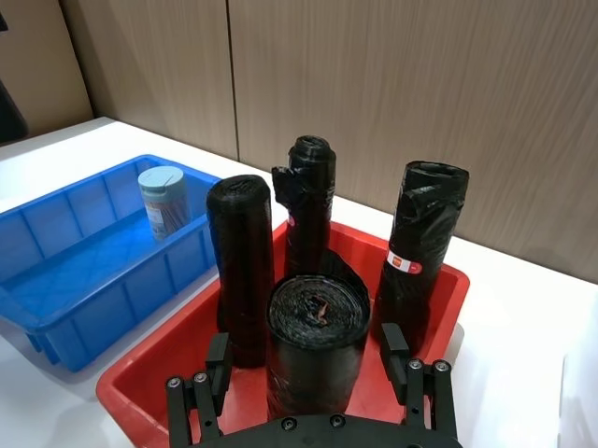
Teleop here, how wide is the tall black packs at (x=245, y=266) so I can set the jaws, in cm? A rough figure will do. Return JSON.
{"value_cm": 4}
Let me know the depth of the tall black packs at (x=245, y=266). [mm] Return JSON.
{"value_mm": 246}
